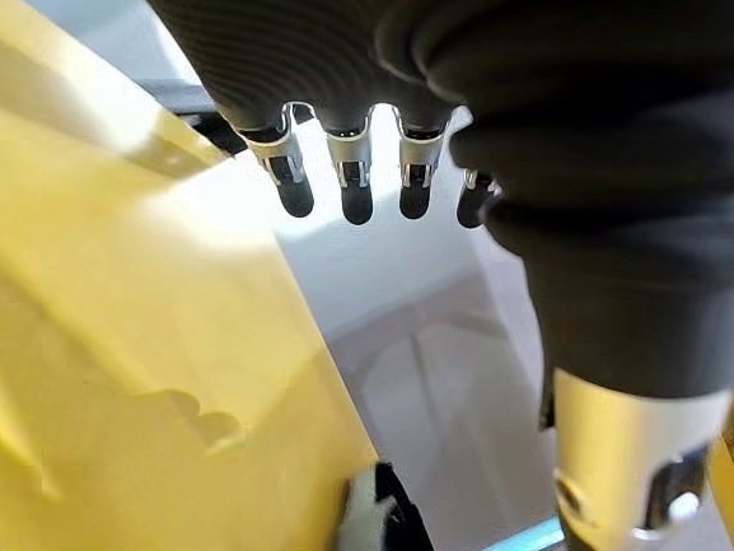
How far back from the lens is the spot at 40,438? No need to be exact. Close to 10 cm.
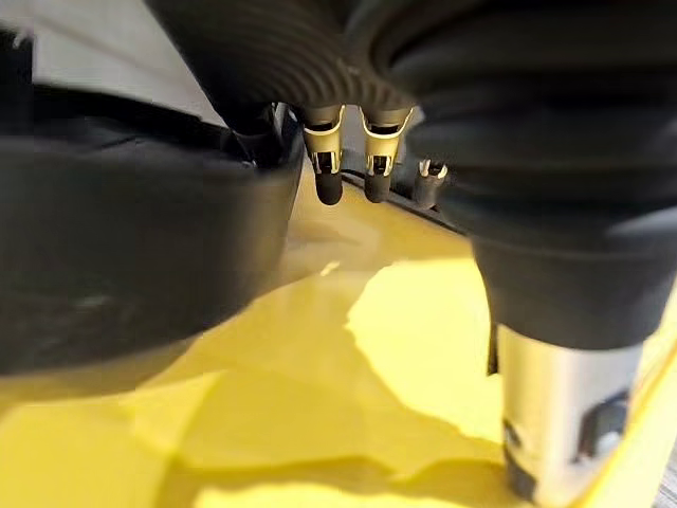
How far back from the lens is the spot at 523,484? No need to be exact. Close to 8 cm.
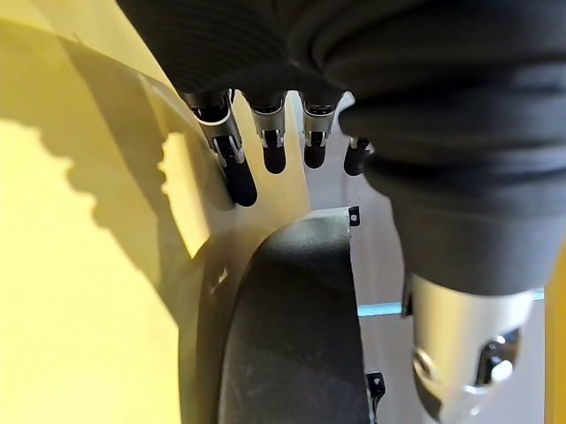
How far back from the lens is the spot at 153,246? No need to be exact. Close to 10 cm.
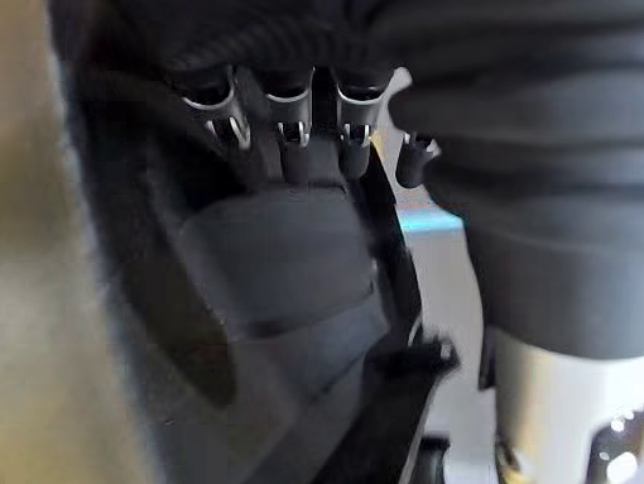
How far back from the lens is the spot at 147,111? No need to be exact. Close to 12 cm.
